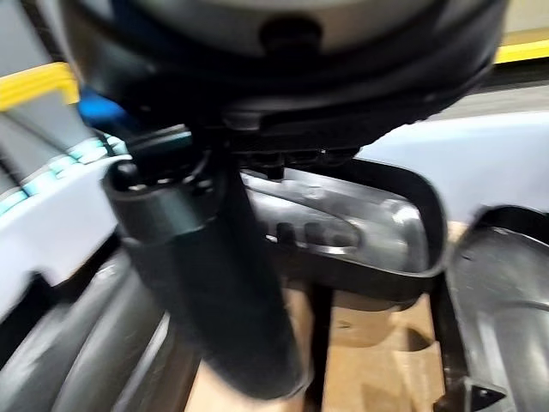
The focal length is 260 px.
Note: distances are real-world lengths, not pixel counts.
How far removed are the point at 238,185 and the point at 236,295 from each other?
0.027 metres

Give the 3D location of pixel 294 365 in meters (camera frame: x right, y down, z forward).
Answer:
(0.007, 0.048, 0.083)

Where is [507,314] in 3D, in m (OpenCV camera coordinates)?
(0.141, 0.060, 0.154)

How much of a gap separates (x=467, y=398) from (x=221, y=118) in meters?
0.163

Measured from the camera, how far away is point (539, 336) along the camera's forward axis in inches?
5.51

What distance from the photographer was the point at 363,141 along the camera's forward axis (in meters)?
0.061

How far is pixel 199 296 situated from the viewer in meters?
0.062

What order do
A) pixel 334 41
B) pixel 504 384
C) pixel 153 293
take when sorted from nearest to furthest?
pixel 334 41
pixel 153 293
pixel 504 384

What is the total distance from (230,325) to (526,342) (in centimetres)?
17.2

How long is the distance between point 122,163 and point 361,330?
177 millimetres

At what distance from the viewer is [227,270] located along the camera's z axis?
59 millimetres

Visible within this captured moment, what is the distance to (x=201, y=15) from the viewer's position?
1.53 inches

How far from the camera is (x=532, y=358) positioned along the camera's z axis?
0.133 meters

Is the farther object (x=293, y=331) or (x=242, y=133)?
(x=293, y=331)

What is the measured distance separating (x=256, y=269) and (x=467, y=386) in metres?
0.136

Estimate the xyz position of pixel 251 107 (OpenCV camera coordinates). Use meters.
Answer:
(-0.004, -0.021, 0.050)

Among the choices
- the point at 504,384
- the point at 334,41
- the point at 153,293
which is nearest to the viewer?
the point at 334,41

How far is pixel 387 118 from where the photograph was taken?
0.054m

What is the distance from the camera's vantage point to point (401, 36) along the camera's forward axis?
4.2 cm

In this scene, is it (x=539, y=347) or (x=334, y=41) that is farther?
(x=539, y=347)

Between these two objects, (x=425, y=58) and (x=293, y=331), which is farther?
(x=293, y=331)

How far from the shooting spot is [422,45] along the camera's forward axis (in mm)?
43

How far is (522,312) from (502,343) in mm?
29
